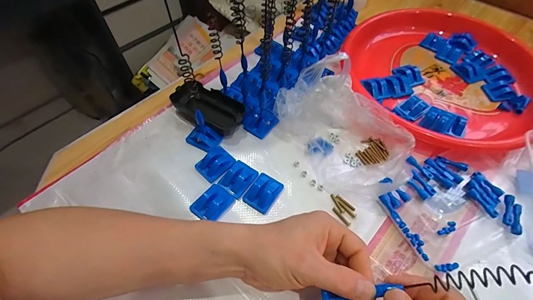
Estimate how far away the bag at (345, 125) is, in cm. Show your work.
Edges: (300, 72), (394, 189)
Real span ≈ 19.0 cm
Apparent span = √((394 − 300)² + (189 − 72)²) = 150 px
Focal length ≈ 280 px
Depth = focal length × real span / apparent span = 280 × 19.0 / 150 = 35.5 cm
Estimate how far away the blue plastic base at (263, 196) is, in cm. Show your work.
Edges: (273, 178), (253, 208)
Real span ≈ 4.3 cm
Apparent span = √((273 − 253)² + (208 − 178)²) = 36 px
Depth = focal length × real span / apparent span = 280 × 4.3 / 36 = 33.4 cm
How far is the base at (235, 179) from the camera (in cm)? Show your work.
Edges: (248, 165), (228, 191)
Real span ≈ 4.0 cm
Apparent span = √((248 − 228)² + (191 − 165)²) = 33 px
Depth = focal length × real span / apparent span = 280 × 4.0 / 33 = 33.9 cm
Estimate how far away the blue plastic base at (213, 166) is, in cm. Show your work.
Edges: (202, 176), (227, 152)
Real span ≈ 4.4 cm
Apparent span = √((227 − 202)² + (176 − 152)²) = 35 px
Depth = focal length × real span / apparent span = 280 × 4.4 / 35 = 35.2 cm
